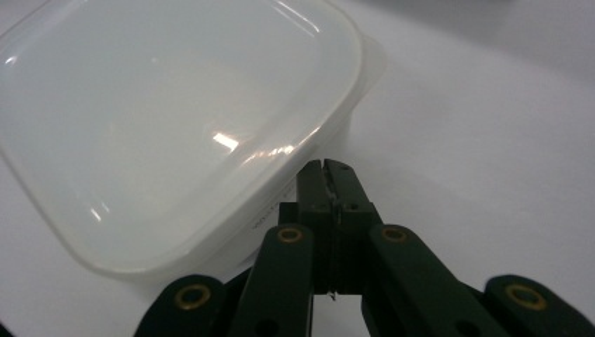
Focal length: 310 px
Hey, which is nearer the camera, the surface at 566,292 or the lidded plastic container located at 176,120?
The surface at 566,292

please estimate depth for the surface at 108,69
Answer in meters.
0.201 m

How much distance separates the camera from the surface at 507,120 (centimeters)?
16.1 cm

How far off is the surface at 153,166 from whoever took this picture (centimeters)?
17.3 cm

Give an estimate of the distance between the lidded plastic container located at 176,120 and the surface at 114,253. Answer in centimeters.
8.1 cm

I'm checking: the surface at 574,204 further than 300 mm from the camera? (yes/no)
No

